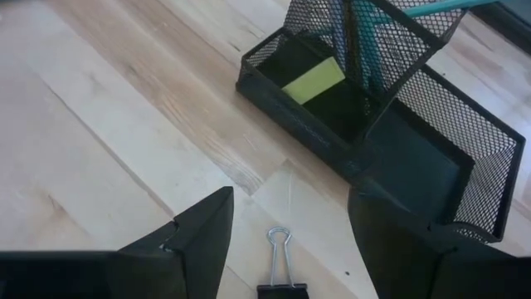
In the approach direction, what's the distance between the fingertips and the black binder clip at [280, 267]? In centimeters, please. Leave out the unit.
4.6
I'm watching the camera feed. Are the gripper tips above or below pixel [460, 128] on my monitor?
Below.
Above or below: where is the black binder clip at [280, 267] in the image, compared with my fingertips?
Below.
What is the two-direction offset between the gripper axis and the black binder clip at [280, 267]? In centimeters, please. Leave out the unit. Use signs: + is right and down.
(-0.1, 8.2)
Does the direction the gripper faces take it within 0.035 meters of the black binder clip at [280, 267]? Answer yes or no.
No.
